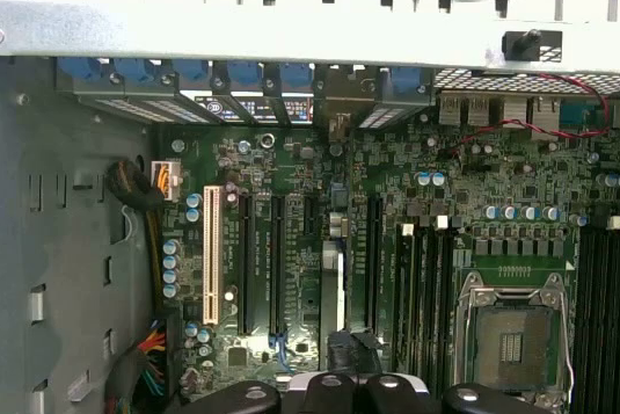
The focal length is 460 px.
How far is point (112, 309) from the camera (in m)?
0.239
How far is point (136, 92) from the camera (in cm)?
18.0
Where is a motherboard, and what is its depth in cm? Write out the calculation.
Pixel: (425, 233)
Edges: (164, 246), (580, 262)
Apparent size = √((580 − 164)² + (262 − 246)²) = 416 px
Real size ≈ 27.3 cm
Depth = focal length × real size / apparent size = 460 × 27.3 / 416 = 30.2 cm
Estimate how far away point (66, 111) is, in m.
0.189
